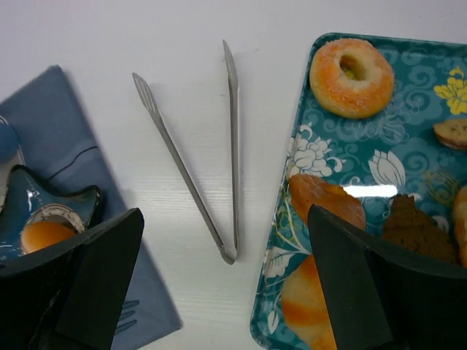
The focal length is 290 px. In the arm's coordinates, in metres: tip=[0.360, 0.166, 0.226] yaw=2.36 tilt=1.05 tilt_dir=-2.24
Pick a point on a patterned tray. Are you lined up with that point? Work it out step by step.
Patterned tray: pixel (387, 154)
Where the gripper would land if lowered vertically: (263, 220)
Offset right in the picture: about 0.140 m
Offset up in the picture: about 0.070 m
Picture right, in the arm's axes = (cos(yaw), sin(yaw)) = (cos(2.36), sin(2.36)) = (-0.710, 0.704)
Picture up, in the arm's axes = (-sin(yaw), cos(yaw)) = (-0.704, -0.710)
Move = offset right * picture right + offset up * picture up = 0.140 * (-0.710, 0.704) + 0.070 * (-0.704, -0.710) = (-0.149, 0.049) m
Target = tip + move = (0.360, 0.166) + (-0.149, 0.049) = (0.211, 0.215) m
Length of the move = sqrt((-0.149)^2 + 0.049^2) = 0.157 m
Lined up (within 0.02 m)? 0.157 >= 0.02, so no
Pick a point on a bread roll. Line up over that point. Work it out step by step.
Bread roll: pixel (449, 131)
Where the gripper would land if lowered vertically: (263, 220)
Offset right in the picture: about 0.191 m
Offset up in the picture: about 0.084 m
Picture right, in the arm's axes = (cos(yaw), sin(yaw)) = (cos(2.36), sin(2.36)) = (-0.710, 0.704)
Picture up, in the arm's axes = (-sin(yaw), cos(yaw)) = (-0.704, -0.710)
Move = offset right * picture right + offset up * picture up = 0.191 * (-0.710, 0.704) + 0.084 * (-0.704, -0.710) = (-0.195, 0.075) m
Target = tip + move = (0.360, 0.166) + (-0.195, 0.075) = (0.165, 0.241) m
Length of the move = sqrt((-0.195)^2 + 0.075^2) = 0.209 m
Lined up already (within 0.02 m)? 0.209 >= 0.02, so no
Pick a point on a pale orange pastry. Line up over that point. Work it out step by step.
Pale orange pastry: pixel (351, 74)
Where the gripper would land if lowered vertically: (263, 220)
Offset right in the picture: about 0.105 m
Offset up in the picture: about 0.158 m
Picture right, in the arm's axes = (cos(yaw), sin(yaw)) = (cos(2.36), sin(2.36)) = (-0.710, 0.704)
Picture up, in the arm's axes = (-sin(yaw), cos(yaw)) = (-0.704, -0.710)
Move = offset right * picture right + offset up * picture up = 0.105 * (-0.710, 0.704) + 0.158 * (-0.704, -0.710) = (-0.186, -0.038) m
Target = tip + move = (0.360, 0.166) + (-0.186, -0.038) = (0.174, 0.128) m
Length of the move = sqrt((-0.186)^2 + (-0.038)^2) = 0.190 m
Lined up already (within 0.02 m)? 0.190 >= 0.02, so no
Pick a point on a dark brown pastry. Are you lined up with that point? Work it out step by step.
Dark brown pastry: pixel (407, 227)
Where the gripper would land if lowered vertically: (263, 220)
Offset right in the picture: about 0.142 m
Offset up in the picture: about -0.010 m
Picture right, in the arm's axes = (cos(yaw), sin(yaw)) = (cos(2.36), sin(2.36)) = (-0.710, 0.704)
Picture up, in the arm's axes = (-sin(yaw), cos(yaw)) = (-0.704, -0.710)
Move = offset right * picture right + offset up * picture up = 0.142 * (-0.710, 0.704) + (-0.010) * (-0.704, -0.710) = (-0.094, 0.107) m
Target = tip + move = (0.360, 0.166) + (-0.094, 0.107) = (0.266, 0.273) m
Length of the move = sqrt((-0.094)^2 + 0.107^2) = 0.142 m
Lined up (within 0.02 m)? 0.142 >= 0.02, so no
